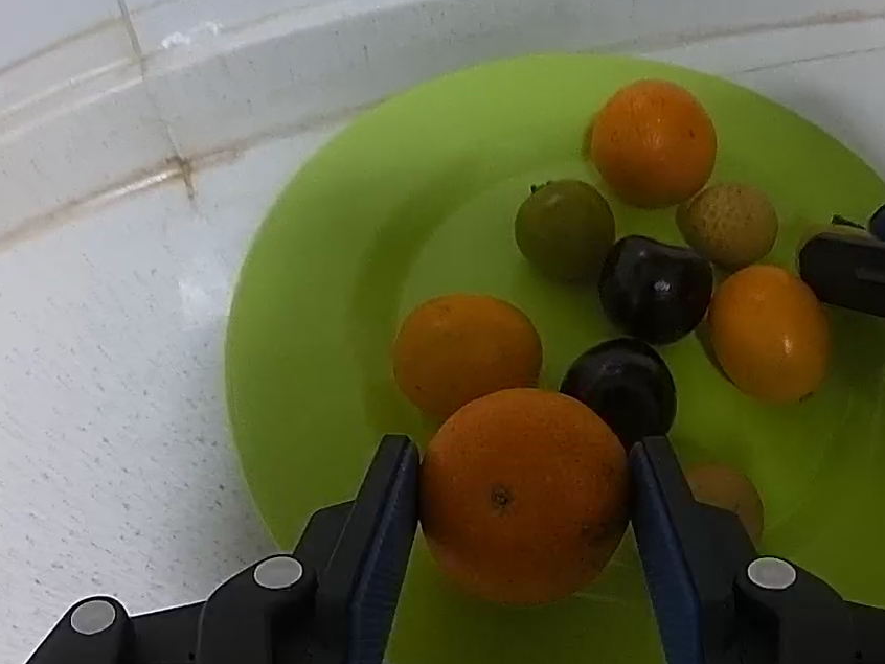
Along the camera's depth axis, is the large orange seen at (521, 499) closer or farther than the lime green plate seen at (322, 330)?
Closer
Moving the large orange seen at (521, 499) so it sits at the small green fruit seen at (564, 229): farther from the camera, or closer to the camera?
Farther
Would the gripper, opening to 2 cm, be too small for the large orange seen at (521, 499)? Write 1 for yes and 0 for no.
1
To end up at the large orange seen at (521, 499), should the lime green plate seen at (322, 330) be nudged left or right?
Right
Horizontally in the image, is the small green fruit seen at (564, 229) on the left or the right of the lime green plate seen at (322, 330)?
Right
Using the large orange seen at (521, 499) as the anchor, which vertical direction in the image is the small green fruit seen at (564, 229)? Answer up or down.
Up
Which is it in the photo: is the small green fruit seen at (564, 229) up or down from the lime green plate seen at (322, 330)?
Up
